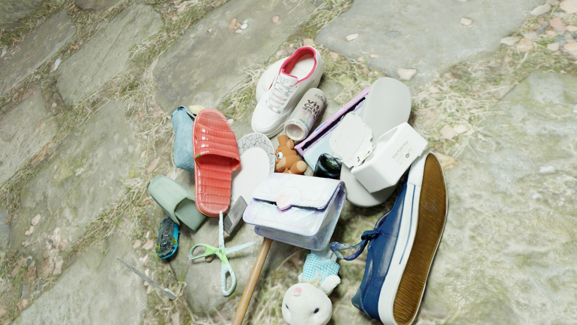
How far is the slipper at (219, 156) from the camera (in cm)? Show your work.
Edges: (212, 108), (217, 217)
Actual span across the line of sight ~ 23.6 cm
Span in the image = sqrt((217 - 212)**2 + (217 - 108)**2) = 109 px
Focal length ~ 410 px
Distance from the camera = focal length * actual span / span in the image = 410 * 23.6 / 109 = 88.8 cm
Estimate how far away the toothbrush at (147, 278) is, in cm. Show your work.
Edges: (118, 257), (175, 298)
Actual span across the line of sight ~ 13.5 cm
Span in the image = sqrt((175 - 118)**2 + (298 - 257)**2) = 70 px
Distance from the camera = focal length * actual span / span in the image = 410 * 13.5 / 70 = 79.1 cm
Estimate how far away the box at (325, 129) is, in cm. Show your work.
Edges: (297, 150), (370, 87)
Actual span across the line of sight ~ 20.4 cm
Span in the image = sqrt((370 - 297)**2 + (150 - 87)**2) = 96 px
Distance from the camera = focal length * actual span / span in the image = 410 * 20.4 / 96 = 87.1 cm
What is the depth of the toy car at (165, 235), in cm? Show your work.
Edges: (168, 216), (162, 258)
Actual span across the line of sight ~ 9.5 cm
Span in the image = sqrt((168 - 162)**2 + (258 - 216)**2) = 42 px
Distance from the camera = focal length * actual span / span in the image = 410 * 9.5 / 42 = 92.7 cm
